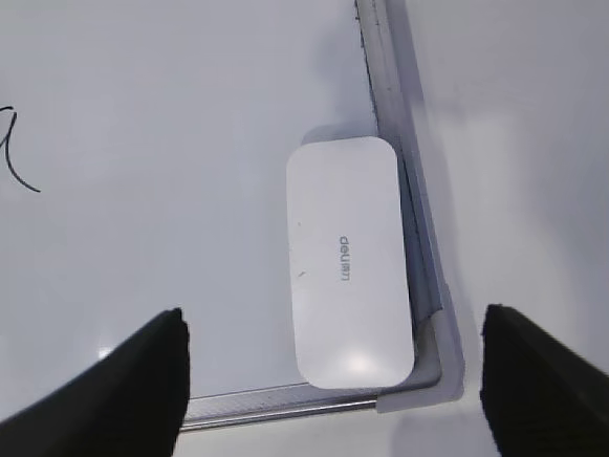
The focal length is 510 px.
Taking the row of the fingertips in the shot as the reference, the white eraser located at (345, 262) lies above it.
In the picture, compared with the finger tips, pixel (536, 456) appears lower.
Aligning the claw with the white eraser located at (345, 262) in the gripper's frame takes 9 millimeters to the right and 53 millimeters down.
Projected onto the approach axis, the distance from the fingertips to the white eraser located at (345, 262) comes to 139 millimeters.
